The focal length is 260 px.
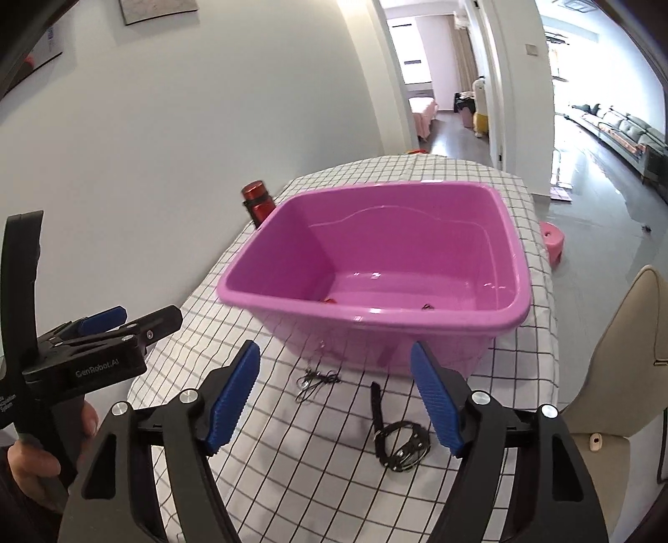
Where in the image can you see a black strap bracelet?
(399, 443)

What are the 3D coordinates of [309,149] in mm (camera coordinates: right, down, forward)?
(-121, -643, 1098)

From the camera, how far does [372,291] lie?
48.0cm

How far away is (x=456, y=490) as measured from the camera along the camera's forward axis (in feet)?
0.142

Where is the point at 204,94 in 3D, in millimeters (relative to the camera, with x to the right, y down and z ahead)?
(-406, -595, 560)

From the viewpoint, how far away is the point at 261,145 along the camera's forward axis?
0.833 m

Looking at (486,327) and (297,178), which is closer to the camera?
(486,327)

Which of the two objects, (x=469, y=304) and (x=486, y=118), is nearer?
(x=469, y=304)

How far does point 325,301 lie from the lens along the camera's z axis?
0.495 metres

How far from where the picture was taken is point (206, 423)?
0.066 metres

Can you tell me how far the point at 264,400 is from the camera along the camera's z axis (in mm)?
384

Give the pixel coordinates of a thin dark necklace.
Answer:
(315, 382)

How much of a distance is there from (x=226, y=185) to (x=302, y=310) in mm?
686

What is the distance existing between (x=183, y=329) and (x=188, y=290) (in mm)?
148

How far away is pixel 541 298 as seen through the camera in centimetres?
35.1

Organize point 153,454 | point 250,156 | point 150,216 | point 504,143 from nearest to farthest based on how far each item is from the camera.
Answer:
point 153,454 → point 150,216 → point 250,156 → point 504,143

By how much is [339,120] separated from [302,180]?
614mm

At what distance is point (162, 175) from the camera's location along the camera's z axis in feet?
1.746

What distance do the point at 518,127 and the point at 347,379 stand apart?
2.085m
